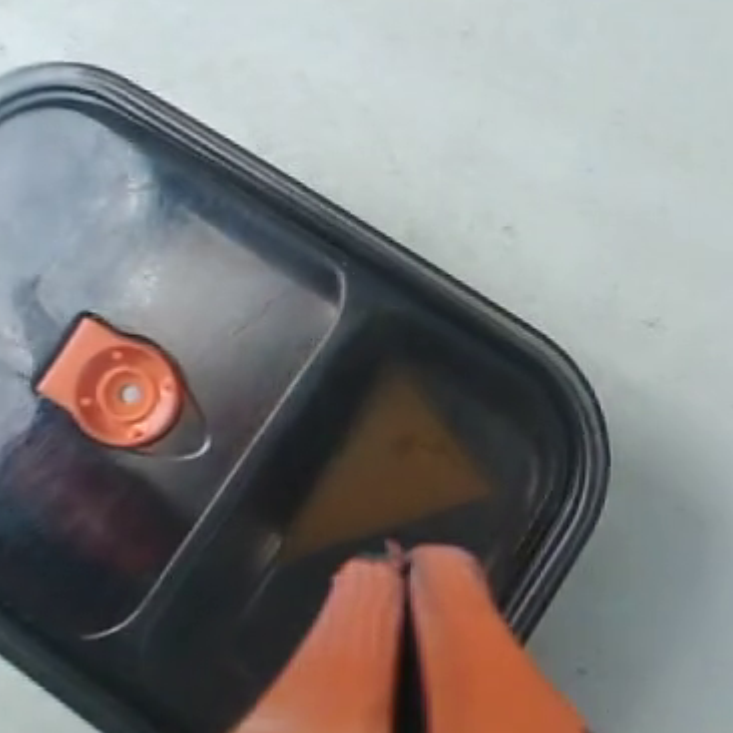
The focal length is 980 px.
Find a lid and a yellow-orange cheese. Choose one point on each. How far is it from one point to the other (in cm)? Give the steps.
Lid: pixel (19, 245), depth ≈ 29.2 cm
Yellow-orange cheese: pixel (387, 459), depth ≈ 28.6 cm
Difference across the image ≈ 12.5 cm
Depth difference = 29.2 − 28.6 = 0.6 cm
Distance = √(difference across the image² + depth difference²) = √(12.5² + 0.6²) = 12.5 cm
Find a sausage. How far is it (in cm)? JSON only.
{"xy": [79, 503], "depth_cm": 28.1}
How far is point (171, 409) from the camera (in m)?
0.277
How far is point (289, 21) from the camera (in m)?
0.362
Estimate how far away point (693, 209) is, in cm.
33.4
